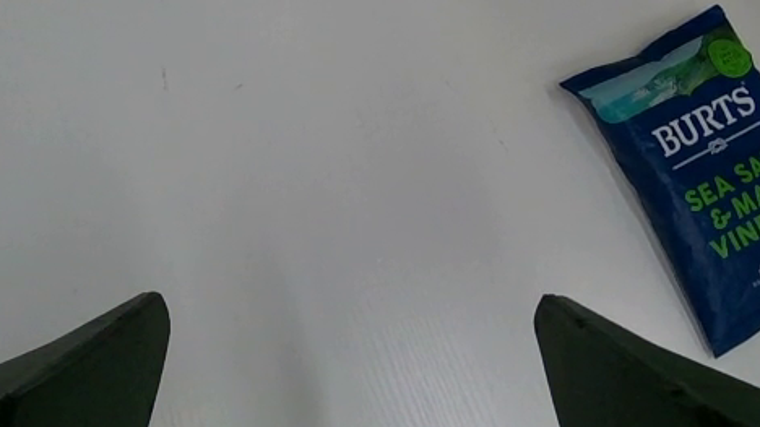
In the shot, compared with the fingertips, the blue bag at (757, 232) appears higher.
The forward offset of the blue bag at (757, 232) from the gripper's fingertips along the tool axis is 17 cm.
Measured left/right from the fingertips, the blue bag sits 24 cm to the right.
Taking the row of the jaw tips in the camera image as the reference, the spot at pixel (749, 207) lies above it.
